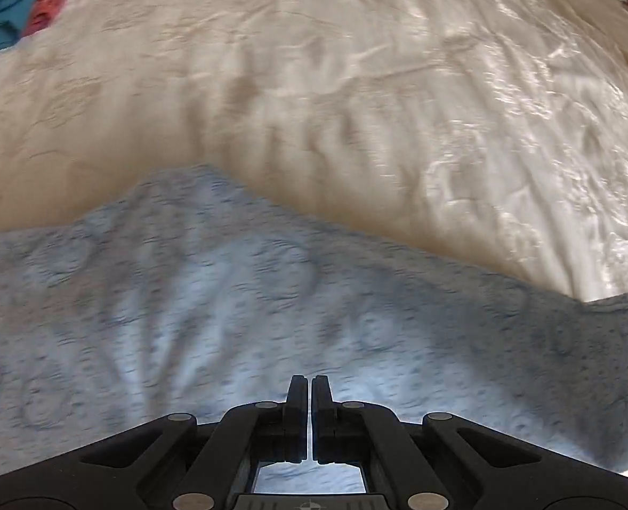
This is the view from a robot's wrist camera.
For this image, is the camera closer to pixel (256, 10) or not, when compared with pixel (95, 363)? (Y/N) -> N
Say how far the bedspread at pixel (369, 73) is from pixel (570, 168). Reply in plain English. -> Roughly 21.9 centimetres in a straight line.
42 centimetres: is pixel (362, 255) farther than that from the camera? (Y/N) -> N
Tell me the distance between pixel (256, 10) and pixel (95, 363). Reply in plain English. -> Just about 36.1 centimetres.
